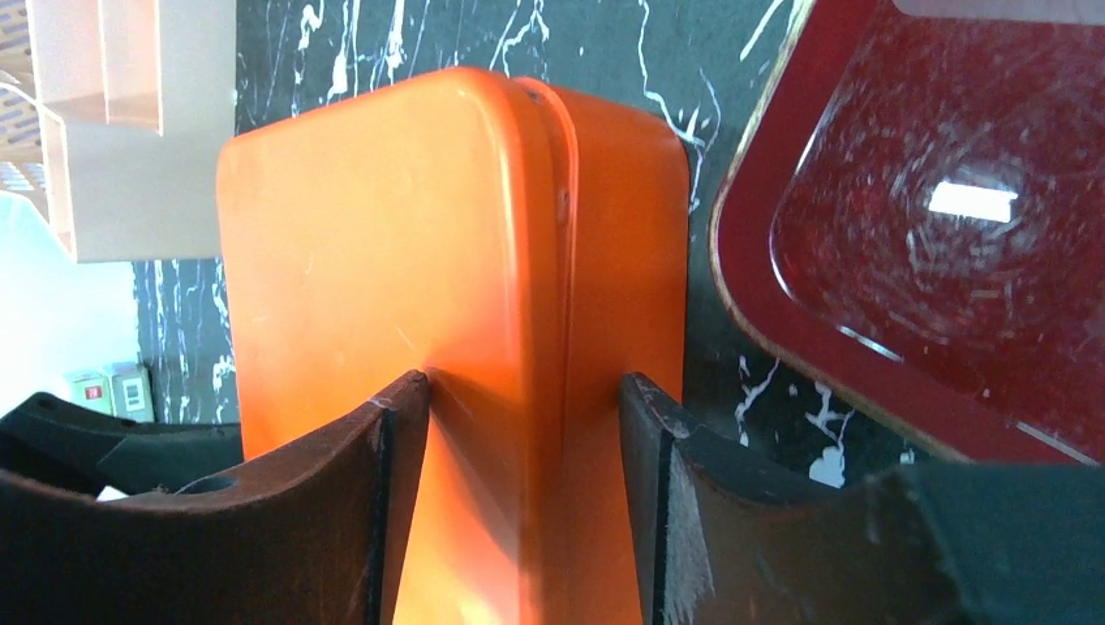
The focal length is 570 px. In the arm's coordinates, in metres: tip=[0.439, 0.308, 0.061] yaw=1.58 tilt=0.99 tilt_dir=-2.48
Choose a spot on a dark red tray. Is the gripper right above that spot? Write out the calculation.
Dark red tray: at (911, 214)
Where the gripper would land: (523, 385)
Offset right in the picture ≈ 0.077 m
Offset up in the picture ≈ 0.043 m
Picture right, in the arm's axes = (cos(yaw), sin(yaw)) = (cos(1.58), sin(1.58)) = (-0.009, 1.000)
Picture up, in the arm's axes = (-sin(yaw), cos(yaw)) = (-1.000, -0.009)
Move = offset right × picture right + offset up × picture up = 0.077 × (-0.009, 1.000) + 0.043 × (-1.000, -0.009) = (-0.044, 0.077) m
New position = tip + move = (0.439, 0.308) + (-0.044, 0.077) = (0.395, 0.385) m
Length of the move = √((-0.044)² + 0.077²) = 0.089 m
Lined up (within 0.02 m)? 0.089 ≥ 0.02, so no
